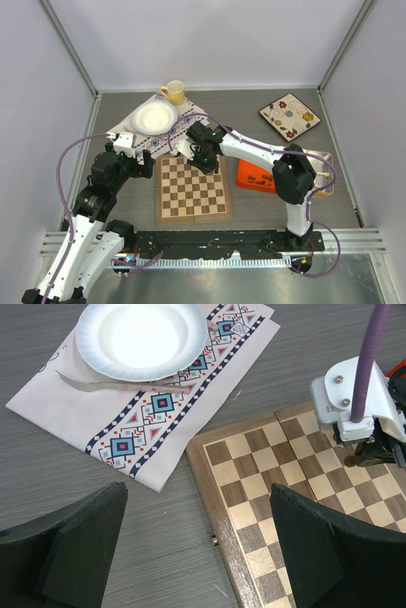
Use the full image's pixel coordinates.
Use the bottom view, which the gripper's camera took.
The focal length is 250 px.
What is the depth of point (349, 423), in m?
0.161
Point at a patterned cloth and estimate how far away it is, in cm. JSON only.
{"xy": [159, 412], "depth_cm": 39.2}
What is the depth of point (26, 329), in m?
0.437
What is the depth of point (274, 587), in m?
0.302
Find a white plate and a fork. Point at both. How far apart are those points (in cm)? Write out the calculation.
White plate: pixel (137, 336), depth ≈ 42.1 cm
Fork: pixel (120, 385), depth ≈ 39.6 cm
Offset across the image ≈ 9.4 cm
Depth offset = 42.1 - 39.6 = 2.5 cm
Total distance = √(offset across the image² + depth offset²) = √(9.4² + 2.5²) = 9.7 cm
